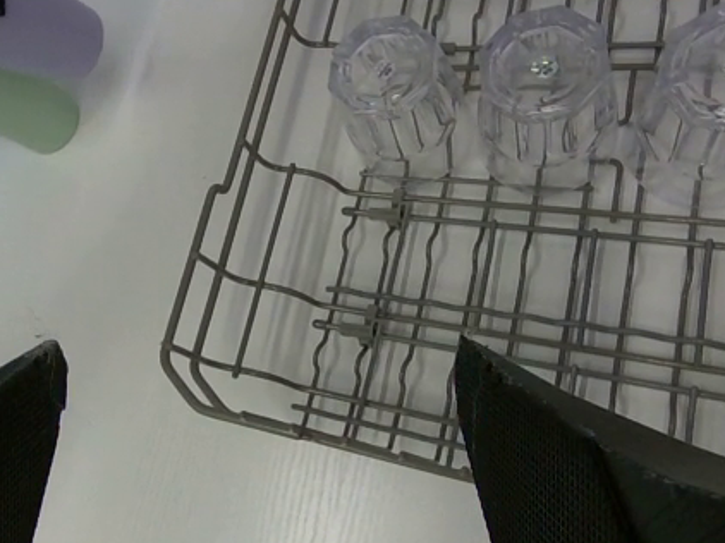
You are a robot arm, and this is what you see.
Operator: Sorting the image centre and the upended lilac cup by x descending, which comes first, the object or the centre?
Robot: the centre
Operator: Which image direction, left or right, takes a centred tool away from the upended lilac cup?
Robot: right
